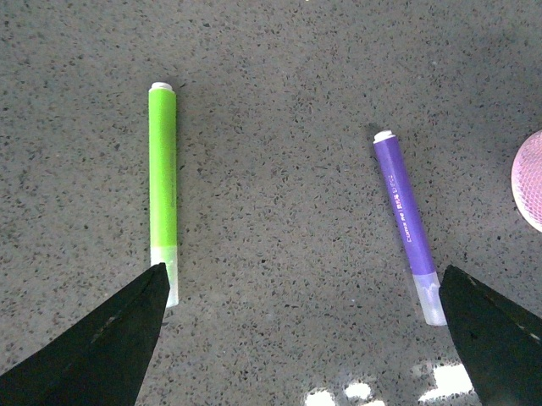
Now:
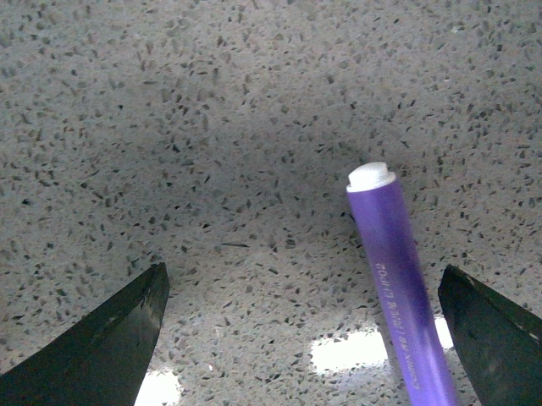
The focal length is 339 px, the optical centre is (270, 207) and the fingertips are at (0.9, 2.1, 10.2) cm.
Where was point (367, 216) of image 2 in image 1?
[385, 157]
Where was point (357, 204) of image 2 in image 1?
[379, 151]
